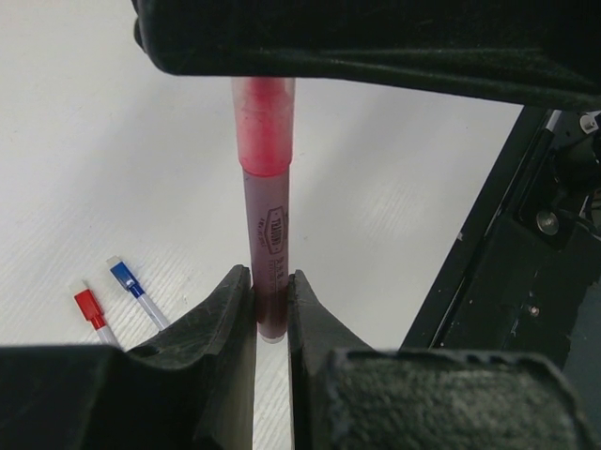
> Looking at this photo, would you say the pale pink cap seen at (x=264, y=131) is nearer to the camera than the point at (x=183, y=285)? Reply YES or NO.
YES
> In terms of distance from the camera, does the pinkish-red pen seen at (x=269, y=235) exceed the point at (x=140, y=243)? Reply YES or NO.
NO
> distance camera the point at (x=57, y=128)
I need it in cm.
about 36.3cm
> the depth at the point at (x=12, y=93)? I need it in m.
about 0.361m
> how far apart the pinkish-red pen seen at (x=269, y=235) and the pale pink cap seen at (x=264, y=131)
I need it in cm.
about 3.3cm
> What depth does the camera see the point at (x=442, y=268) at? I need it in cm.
about 43.6cm
